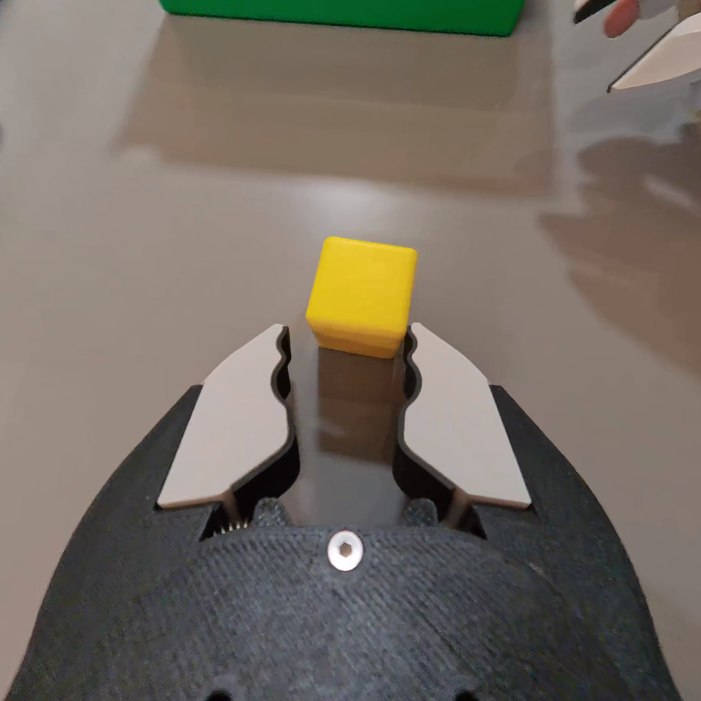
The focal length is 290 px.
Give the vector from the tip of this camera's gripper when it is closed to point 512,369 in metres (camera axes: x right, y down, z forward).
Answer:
(0.086, 0.019, 0.010)

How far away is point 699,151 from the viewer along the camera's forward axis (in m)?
0.186

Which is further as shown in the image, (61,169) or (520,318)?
(61,169)

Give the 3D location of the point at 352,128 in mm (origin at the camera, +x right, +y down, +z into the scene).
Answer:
(2, -150, 198)

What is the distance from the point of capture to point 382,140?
0.639 ft

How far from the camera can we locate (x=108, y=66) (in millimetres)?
218

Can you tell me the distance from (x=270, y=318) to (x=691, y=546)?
0.739 feet

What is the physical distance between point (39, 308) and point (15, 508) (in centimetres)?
10.5

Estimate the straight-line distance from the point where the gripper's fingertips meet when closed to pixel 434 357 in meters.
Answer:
0.052

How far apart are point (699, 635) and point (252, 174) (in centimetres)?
31.9

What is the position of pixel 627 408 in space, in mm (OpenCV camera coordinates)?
(138, 29, 147)

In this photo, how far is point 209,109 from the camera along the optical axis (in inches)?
8.07

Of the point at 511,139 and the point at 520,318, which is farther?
the point at 511,139

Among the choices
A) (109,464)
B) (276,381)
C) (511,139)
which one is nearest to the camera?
(276,381)

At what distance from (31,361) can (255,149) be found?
0.595ft

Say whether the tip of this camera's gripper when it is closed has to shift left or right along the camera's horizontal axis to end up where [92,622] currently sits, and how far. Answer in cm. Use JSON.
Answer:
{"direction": "left", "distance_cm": 3.8}

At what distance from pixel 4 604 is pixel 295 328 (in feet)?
0.588

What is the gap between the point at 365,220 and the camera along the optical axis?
0.589 feet

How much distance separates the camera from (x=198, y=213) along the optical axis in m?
0.183

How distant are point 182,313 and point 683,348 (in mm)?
270

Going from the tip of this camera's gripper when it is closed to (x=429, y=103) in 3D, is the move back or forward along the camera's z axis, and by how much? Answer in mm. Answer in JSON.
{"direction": "forward", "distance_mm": 58}

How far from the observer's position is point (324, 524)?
0.137 m

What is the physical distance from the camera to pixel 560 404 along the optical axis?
14.8 cm

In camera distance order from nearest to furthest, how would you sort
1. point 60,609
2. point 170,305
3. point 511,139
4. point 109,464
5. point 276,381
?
point 60,609, point 276,381, point 109,464, point 170,305, point 511,139

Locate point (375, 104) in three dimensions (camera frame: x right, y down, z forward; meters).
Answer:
(0.018, -0.170, 0.203)

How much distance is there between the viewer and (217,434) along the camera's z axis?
0.247ft

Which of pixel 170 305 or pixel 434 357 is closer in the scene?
pixel 434 357
